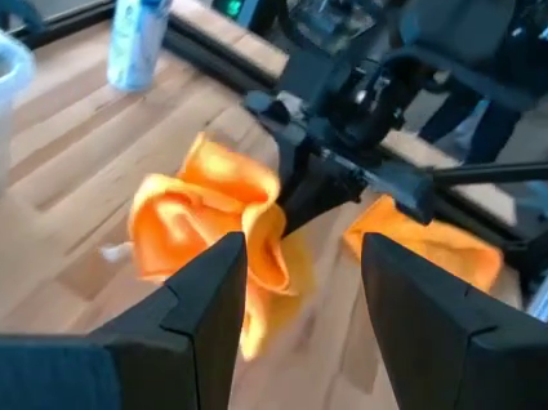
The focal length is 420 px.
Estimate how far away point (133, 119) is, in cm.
51.7
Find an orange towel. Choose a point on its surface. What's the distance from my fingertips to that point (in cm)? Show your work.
Where the fingertips would meet: pixel (309, 254), depth ≈ 11.0 cm
Orange towel: pixel (439, 241), depth ≈ 53.6 cm
Forward = object depth - fingertip depth = 53.6 - 11.0 = 42.6 cm
Right of the fingertips ≈ 20.6 cm
Down from the fingertips ≈ 5.8 cm
Distance = √(forward² + right² + down²) = √(42.6² + 20.6² + 5.8²) = 47.7 cm
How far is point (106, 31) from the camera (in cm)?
60.9
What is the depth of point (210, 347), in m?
0.066
